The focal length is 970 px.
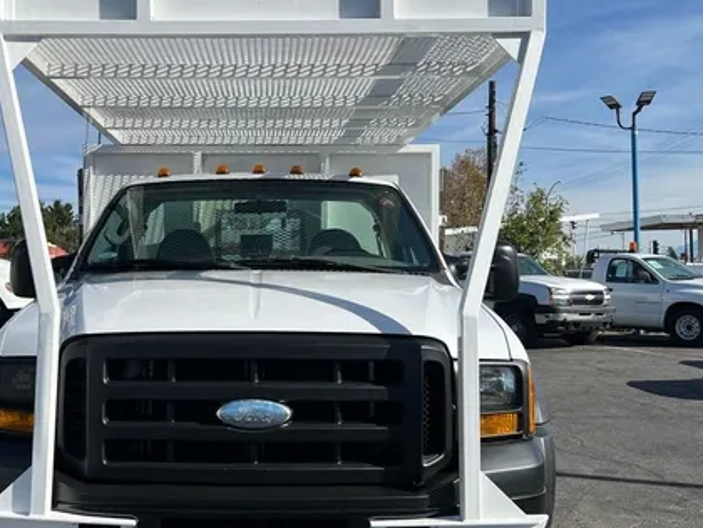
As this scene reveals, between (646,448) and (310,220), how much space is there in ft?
15.1

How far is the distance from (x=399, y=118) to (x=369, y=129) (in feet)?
1.43

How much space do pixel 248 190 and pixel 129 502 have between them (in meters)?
2.30

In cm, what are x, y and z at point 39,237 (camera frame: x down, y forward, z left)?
(-9, 332, 110)

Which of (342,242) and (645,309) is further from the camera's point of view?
(645,309)

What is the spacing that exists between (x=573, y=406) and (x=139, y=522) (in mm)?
8057

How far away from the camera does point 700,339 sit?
18212 mm

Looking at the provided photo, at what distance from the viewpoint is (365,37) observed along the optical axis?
11.7 ft

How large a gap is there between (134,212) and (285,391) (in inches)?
84.5

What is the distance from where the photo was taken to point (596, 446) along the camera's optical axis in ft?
27.0

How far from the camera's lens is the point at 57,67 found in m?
4.73

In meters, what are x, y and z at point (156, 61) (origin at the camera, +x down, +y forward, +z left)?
(-0.98, 4.63, 0.94)

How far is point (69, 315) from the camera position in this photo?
132 inches

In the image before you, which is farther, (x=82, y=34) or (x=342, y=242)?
(x=342, y=242)

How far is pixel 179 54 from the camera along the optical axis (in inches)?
175

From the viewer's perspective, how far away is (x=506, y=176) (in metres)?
3.45

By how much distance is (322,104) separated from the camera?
6.03 metres

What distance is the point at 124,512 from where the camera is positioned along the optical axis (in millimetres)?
3014

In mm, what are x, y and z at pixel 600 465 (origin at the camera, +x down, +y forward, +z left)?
(1512, 7515, -1857)

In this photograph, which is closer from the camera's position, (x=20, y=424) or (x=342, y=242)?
(x=20, y=424)

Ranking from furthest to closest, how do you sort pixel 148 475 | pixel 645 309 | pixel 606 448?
pixel 645 309
pixel 606 448
pixel 148 475

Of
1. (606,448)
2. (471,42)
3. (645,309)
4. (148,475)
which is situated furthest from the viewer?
(645,309)

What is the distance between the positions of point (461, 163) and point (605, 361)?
35252 mm
